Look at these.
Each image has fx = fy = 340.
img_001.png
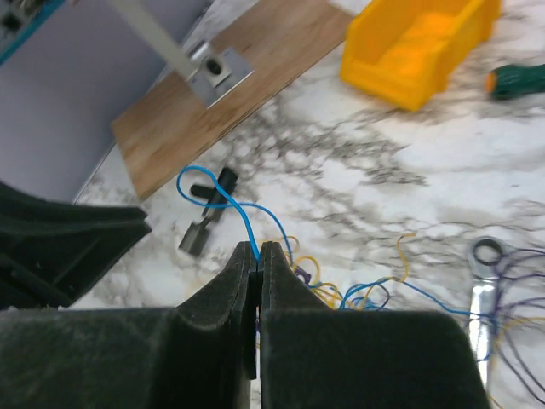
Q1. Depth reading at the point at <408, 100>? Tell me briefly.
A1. 38.2 centimetres or so.

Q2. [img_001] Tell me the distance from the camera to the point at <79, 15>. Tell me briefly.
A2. Maybe 57.4 centimetres.

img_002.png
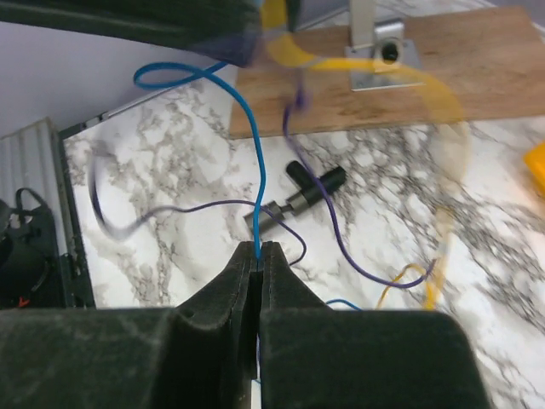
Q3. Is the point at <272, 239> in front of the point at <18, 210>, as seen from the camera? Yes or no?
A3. Yes.

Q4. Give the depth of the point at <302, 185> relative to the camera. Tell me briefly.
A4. Looks like 39.3 centimetres.

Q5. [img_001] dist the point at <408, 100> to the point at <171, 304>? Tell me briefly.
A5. roughly 38.2 centimetres

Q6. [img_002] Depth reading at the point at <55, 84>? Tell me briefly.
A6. 52.3 centimetres from the camera.

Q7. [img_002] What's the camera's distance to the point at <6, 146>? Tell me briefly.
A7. Somewhere near 53.7 centimetres.

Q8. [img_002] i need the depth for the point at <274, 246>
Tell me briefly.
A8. Depth: 13.5 centimetres.

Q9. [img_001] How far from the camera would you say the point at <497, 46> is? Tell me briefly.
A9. Close to 40.3 centimetres.

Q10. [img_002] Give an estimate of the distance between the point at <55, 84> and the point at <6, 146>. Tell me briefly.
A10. Looks like 13.2 centimetres.

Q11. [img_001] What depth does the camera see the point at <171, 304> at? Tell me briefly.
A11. Somewhere near 42.9 centimetres.

